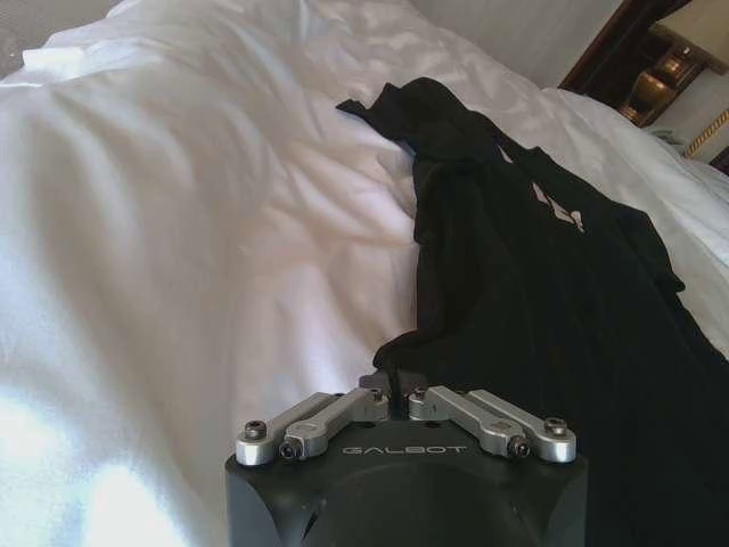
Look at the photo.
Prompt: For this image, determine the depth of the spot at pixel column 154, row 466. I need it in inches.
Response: roughly 5.6 in

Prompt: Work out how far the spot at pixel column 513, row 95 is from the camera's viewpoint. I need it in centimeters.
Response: roughly 112.1 cm

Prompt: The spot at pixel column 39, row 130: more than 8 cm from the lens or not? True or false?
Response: true

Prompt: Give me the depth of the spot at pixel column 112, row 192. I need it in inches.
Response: roughly 7.9 in

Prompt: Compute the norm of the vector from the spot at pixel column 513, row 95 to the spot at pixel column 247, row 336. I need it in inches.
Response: roughly 43.5 in

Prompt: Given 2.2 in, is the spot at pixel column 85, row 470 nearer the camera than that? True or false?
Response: false

